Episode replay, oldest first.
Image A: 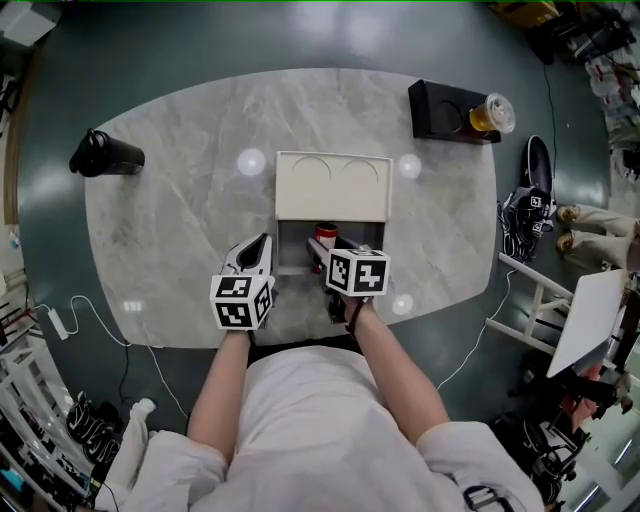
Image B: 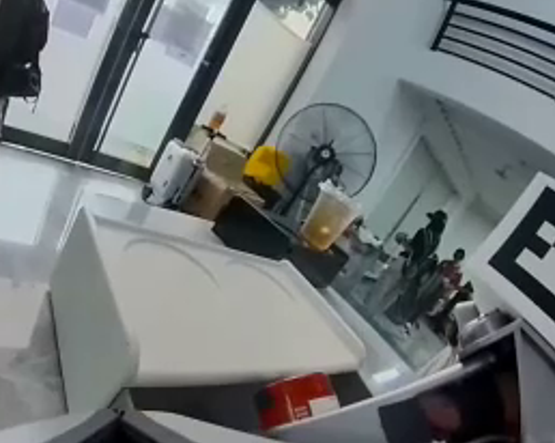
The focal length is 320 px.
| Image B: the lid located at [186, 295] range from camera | 0.7 ft |
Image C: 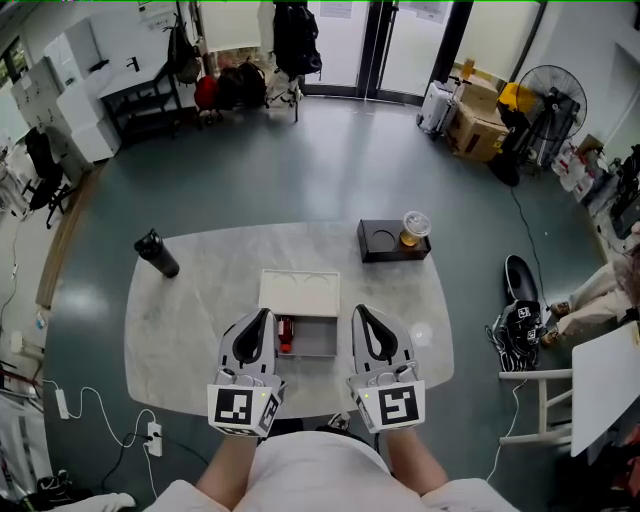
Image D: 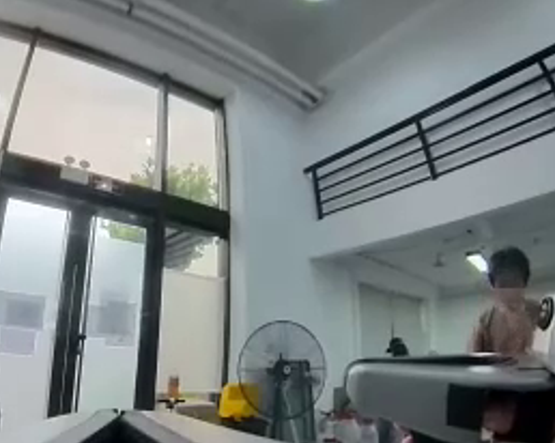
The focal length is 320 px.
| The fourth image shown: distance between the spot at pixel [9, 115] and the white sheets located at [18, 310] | 5.9 ft |
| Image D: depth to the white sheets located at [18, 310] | 6.0 ft |
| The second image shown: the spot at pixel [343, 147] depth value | 9.1 ft |
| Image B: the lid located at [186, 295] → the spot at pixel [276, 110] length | 11.1 ft |
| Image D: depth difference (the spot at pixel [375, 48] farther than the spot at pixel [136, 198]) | 6.0 ft |
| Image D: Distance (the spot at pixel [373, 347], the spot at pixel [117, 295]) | 12.9 ft |
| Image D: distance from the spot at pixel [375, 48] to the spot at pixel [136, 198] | 13.1 ft |
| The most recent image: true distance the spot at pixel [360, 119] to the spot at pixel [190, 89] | 7.4 ft |
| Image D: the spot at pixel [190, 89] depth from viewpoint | 13.3 ft |
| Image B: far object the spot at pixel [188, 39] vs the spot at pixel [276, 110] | the spot at pixel [276, 110] |
